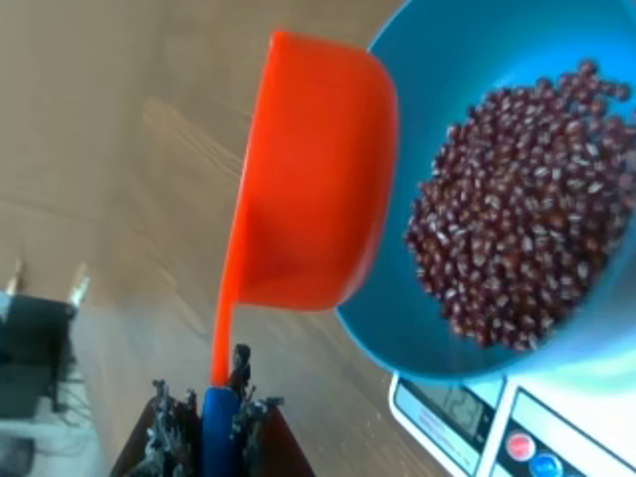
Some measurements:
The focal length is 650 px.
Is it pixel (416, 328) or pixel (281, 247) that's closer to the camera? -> pixel (281, 247)
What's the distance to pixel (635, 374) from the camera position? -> roughly 26.3 centimetres
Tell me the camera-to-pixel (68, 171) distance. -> roughly 97.3 centimetres
